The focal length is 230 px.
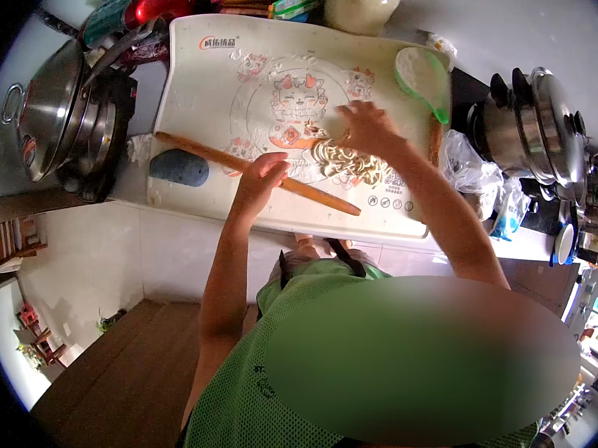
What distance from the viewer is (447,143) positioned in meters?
0.41

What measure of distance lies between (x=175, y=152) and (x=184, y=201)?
116 millimetres

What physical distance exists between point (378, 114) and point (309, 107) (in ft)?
0.56

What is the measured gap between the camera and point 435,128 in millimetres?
435

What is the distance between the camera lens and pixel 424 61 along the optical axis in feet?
1.20

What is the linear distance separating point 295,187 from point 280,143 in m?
0.10

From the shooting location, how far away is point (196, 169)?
467 millimetres

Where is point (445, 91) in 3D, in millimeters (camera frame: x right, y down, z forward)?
(342, -315, 396)

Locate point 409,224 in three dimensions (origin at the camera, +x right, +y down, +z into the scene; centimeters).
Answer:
(25.9, 0.3, 49.9)

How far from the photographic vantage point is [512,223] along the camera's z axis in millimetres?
457

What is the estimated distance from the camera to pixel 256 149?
1.517ft

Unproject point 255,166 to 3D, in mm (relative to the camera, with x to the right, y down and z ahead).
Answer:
(-71, -91, 361)

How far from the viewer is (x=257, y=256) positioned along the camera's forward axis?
4.197 feet

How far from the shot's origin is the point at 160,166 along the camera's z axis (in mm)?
465

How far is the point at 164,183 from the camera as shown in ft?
1.56
